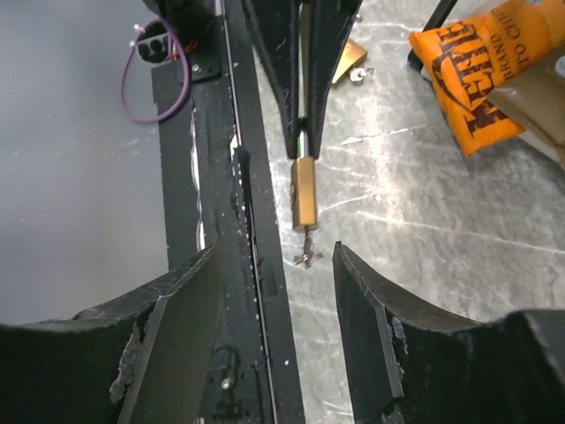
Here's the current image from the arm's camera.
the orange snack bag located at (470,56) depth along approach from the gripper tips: 306 millimeters
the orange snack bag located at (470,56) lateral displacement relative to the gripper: Right by 210 millimeters
